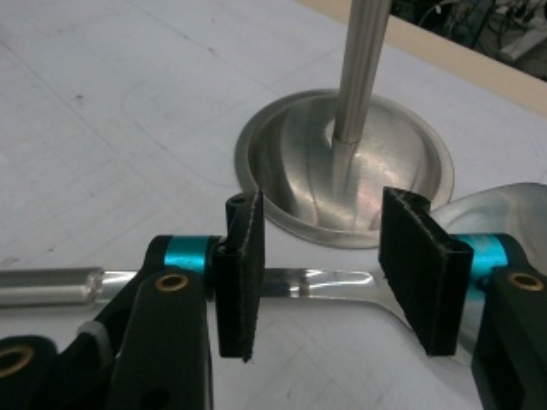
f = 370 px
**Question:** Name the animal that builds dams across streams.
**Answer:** The beaver

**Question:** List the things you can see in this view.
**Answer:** A round metal base with an upright pole, a long shiny metal utensil, black gripper fingers with blue bands, a pale work surface and some cables.

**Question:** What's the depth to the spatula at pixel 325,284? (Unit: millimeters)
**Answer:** 190

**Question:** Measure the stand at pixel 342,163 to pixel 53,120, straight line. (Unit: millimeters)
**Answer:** 215

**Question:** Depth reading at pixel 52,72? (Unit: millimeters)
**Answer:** 317

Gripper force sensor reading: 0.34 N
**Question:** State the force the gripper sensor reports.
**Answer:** 0.34 N

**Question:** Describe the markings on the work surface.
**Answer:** The pale surface has faint thin lines and scuff marks across it.

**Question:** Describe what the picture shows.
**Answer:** A black two-fingered gripper is positioned over a metal utensil lying on a pale surface, with a round-based metal stand behind it.

